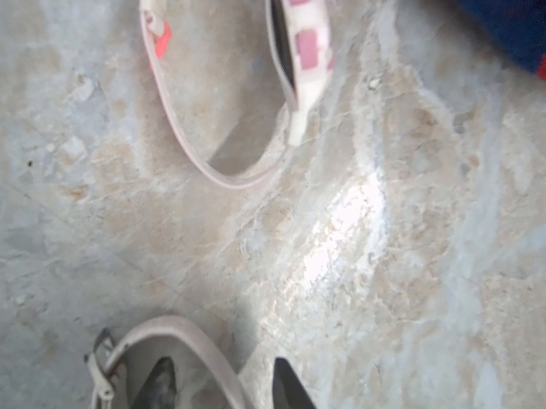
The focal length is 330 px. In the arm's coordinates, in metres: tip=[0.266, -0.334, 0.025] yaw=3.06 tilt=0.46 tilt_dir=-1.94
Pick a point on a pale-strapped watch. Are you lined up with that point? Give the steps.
Pale-strapped watch: at (213, 362)
Where the gripper would land: (221, 357)
Gap right in the image ≈ -0.003 m
Gap up in the image ≈ -0.001 m
Image right, in the arm's axes = (cos(yaw), sin(yaw)) = (cos(3.06), sin(3.06)) = (-0.997, 0.082)
Image up, in the arm's axes = (-sin(yaw), cos(yaw)) = (-0.082, -0.997)
Move = gap right × image right + gap up × image up = -0.003 × (-0.997, 0.082) + (-0.001) × (-0.082, -0.997) = (0.003, 0.001) m
Goal = tip + move = (0.266, -0.334) + (0.003, 0.001) = (0.269, -0.333) m
Length of the move = √(0.003² + 0.001²) = 0.003 m
Lined up (within 0.02 m)? 0.003 < 0.02, so yes
